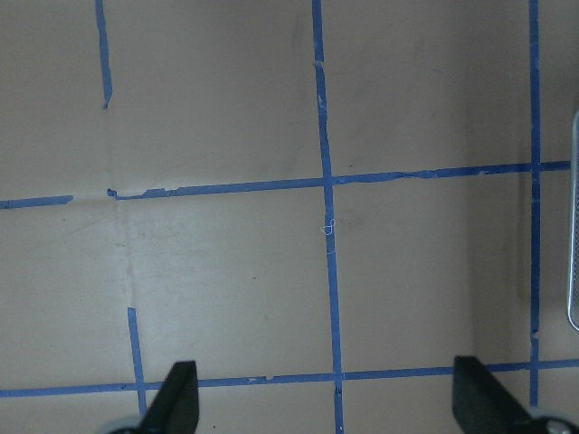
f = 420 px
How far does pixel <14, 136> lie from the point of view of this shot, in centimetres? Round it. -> About 49 centimetres.
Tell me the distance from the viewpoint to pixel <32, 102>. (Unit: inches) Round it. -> It's roughly 19 inches from the lens.
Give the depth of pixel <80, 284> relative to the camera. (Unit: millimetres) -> Pixel <80, 284> sits about 508 millimetres away.
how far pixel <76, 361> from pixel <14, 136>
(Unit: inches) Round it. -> That's roughly 11 inches.
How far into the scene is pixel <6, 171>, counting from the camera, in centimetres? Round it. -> About 49 centimetres.
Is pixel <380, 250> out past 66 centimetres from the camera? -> Nope.
